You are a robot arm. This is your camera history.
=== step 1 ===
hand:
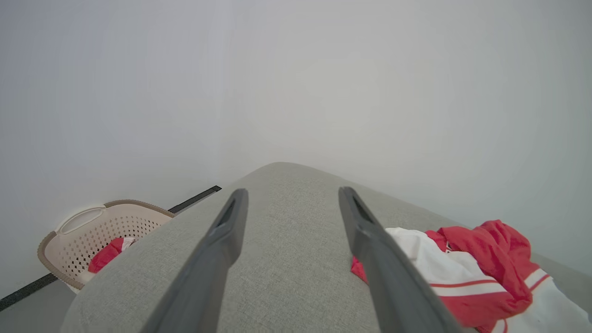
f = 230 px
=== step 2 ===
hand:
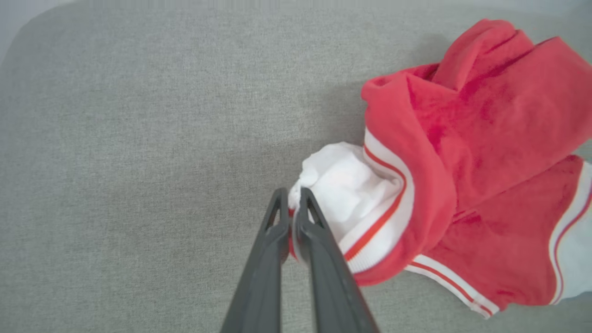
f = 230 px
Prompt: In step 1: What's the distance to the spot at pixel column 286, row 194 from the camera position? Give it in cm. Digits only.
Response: 38.8

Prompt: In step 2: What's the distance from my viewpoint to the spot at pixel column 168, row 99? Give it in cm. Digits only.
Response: 20.9

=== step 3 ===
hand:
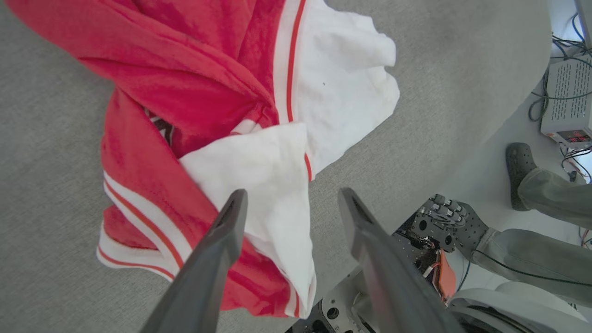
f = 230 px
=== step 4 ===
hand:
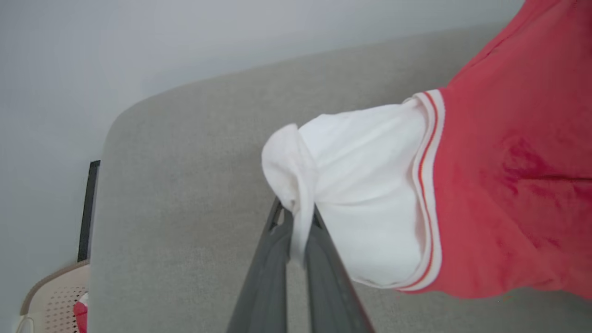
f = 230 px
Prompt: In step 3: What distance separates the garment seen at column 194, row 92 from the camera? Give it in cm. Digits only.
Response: 13.5

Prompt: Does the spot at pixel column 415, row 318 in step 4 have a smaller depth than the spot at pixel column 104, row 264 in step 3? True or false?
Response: False.

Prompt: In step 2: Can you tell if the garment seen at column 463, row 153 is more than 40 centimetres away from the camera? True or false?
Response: False.

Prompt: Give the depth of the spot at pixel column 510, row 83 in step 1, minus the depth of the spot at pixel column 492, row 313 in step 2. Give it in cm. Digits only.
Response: 29.8

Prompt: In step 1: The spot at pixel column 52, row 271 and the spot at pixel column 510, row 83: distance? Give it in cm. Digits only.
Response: 103.8

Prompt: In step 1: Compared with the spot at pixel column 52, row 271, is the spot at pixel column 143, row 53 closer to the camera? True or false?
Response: False.

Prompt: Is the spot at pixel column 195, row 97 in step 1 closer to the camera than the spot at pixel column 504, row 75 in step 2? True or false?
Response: False.

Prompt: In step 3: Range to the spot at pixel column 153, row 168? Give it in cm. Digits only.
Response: 13.0

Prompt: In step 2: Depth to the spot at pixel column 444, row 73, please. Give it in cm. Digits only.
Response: 18.3

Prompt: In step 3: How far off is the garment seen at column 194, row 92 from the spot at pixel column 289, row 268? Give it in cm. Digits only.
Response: 11.9

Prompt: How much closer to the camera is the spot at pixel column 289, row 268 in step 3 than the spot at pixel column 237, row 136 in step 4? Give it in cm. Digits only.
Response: 18.0

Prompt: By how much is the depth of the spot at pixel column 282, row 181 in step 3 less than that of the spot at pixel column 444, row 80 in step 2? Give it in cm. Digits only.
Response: 5.1

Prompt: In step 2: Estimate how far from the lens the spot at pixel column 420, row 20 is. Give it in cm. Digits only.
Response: 26.5

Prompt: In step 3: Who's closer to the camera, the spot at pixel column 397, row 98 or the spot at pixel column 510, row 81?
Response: spot at pixel column 397, row 98

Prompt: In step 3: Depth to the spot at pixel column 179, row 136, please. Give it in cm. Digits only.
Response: 14.3

